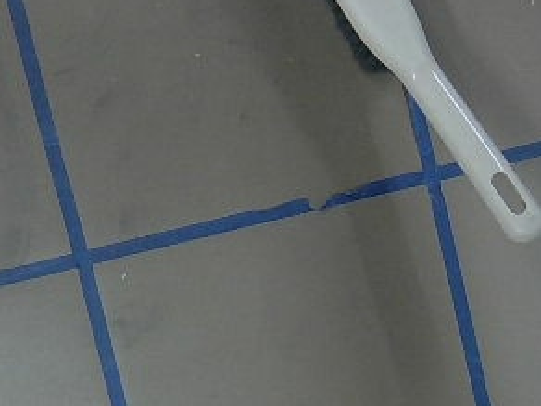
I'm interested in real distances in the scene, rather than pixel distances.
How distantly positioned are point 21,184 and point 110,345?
0.119 meters

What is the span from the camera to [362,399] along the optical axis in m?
0.570

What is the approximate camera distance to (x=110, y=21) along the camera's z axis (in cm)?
56.9

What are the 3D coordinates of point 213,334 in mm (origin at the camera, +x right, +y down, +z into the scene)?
(-38, 88, 567)

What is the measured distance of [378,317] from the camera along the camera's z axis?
572 millimetres

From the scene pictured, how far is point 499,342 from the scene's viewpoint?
0.574 meters

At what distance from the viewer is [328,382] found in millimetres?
569

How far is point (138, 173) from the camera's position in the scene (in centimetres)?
56.8

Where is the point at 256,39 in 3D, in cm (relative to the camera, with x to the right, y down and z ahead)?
(-0.9, -10.6, 57.3)

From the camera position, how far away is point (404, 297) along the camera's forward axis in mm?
573

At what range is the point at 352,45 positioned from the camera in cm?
57.5

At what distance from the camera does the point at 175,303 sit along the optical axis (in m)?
0.566

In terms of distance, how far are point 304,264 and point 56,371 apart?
0.178m

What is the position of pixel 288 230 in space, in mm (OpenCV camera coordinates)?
(12, 19, 571)

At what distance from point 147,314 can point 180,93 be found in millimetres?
146

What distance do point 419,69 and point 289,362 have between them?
0.208m

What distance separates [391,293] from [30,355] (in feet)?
0.794

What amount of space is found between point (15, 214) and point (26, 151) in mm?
41
